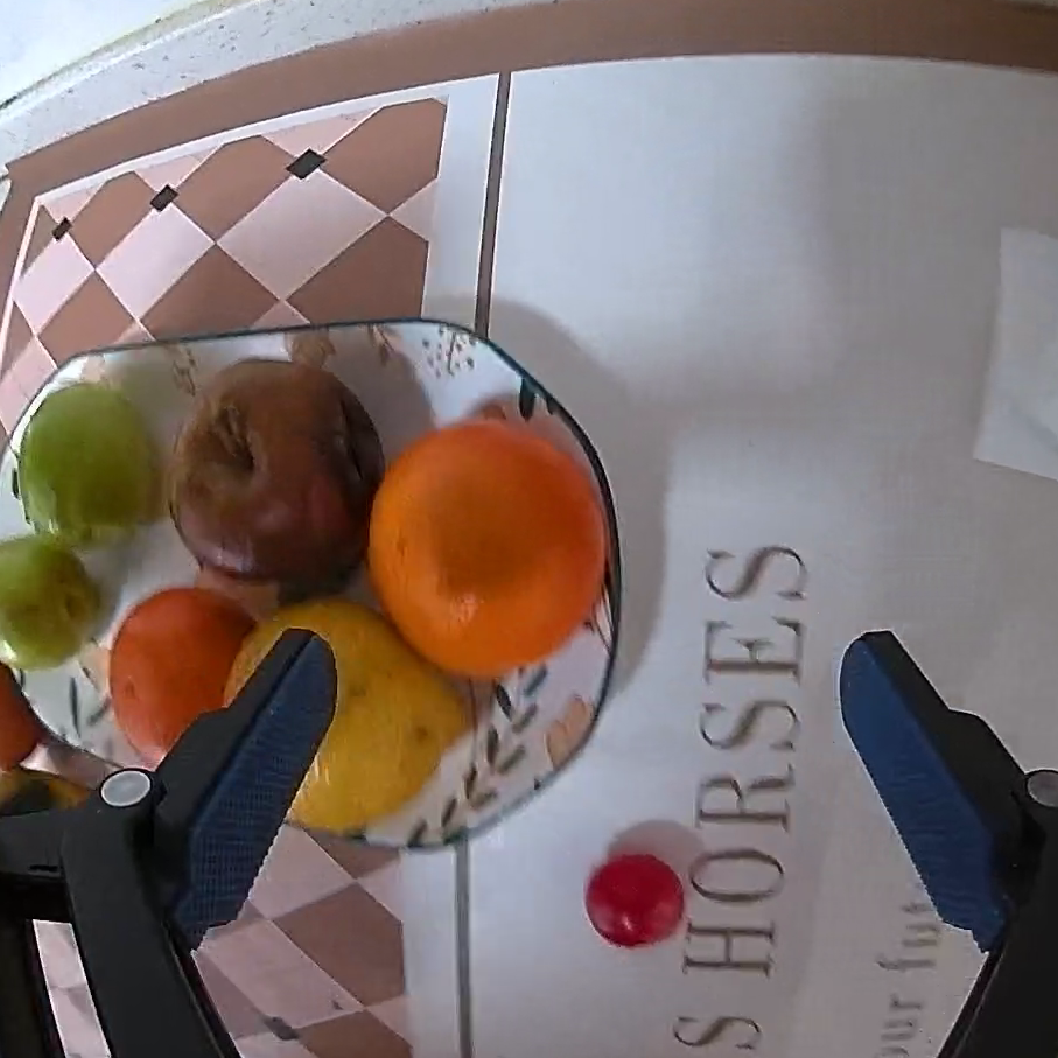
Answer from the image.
- Planning a pinch grasp on the orange at (483, 523): how wide is it? Reply in plain English.
- The orange at (483, 523): about 5.8 cm.
- What is the distance between the camera and the patterned oval plate? Reply in plain English.
- The depth is 21.2 cm.
- how far apart the patterned oval plate at (418, 375) and the orange at (483, 523)
Reply in plain English.
- Straight line: 7.3 cm.
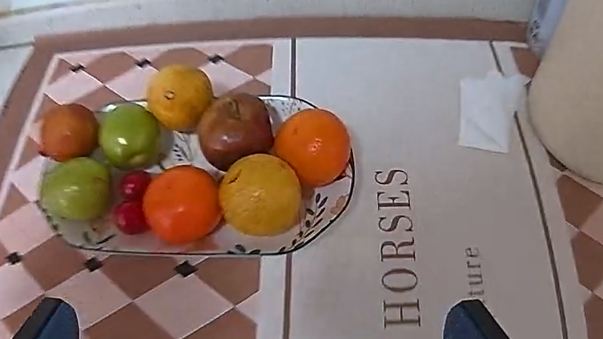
- Planning a pinch grasp on the yellow fruit at (260, 192): how wide is it? Reply in plain English.
- The yellow fruit at (260, 192): about 5.9 cm.
- What is the distance between the camera and the brownish fruit at (233, 127)? Reply in plain English.
- The depth is 39.1 cm.
- how far apart the yellow fruit at (260, 192) and the brownish fruit at (233, 127)
Reply in plain English.
- Straight line: 6.9 cm.
